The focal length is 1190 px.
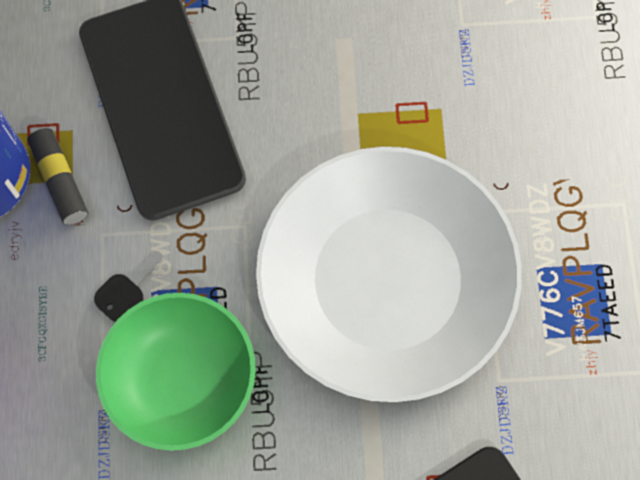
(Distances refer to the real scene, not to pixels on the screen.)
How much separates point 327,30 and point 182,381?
264mm

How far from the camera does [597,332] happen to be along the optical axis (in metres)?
0.763

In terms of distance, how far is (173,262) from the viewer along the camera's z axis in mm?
782

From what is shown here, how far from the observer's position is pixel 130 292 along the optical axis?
0.773 metres

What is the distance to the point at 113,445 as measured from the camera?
29.37 inches

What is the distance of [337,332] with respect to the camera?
76.1cm

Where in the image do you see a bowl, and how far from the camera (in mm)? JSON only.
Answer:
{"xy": [175, 371], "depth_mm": 756}

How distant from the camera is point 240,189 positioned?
79.4 cm

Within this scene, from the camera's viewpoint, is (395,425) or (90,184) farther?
(90,184)

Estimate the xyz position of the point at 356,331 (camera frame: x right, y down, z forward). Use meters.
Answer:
(0.023, 0.058, 0.762)

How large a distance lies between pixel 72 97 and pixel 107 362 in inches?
7.66

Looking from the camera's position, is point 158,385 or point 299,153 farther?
point 299,153

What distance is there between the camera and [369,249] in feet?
2.553

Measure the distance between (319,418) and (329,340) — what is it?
4.9cm

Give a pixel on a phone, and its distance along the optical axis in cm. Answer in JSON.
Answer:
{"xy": [161, 108], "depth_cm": 80.6}

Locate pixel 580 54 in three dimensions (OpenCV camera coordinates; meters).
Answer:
(0.180, -0.128, 0.823)

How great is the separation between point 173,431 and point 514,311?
0.737 feet

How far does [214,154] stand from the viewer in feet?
2.610
